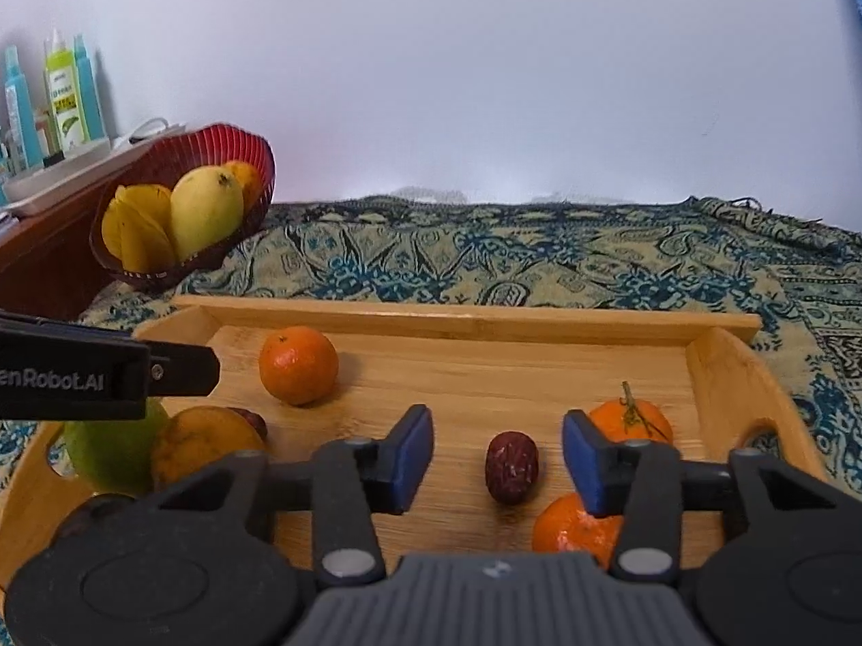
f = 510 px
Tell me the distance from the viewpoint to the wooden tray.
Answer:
279 mm
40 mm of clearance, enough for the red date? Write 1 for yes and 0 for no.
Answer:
1
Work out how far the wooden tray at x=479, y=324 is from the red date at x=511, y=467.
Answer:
104 mm
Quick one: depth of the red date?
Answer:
189 mm
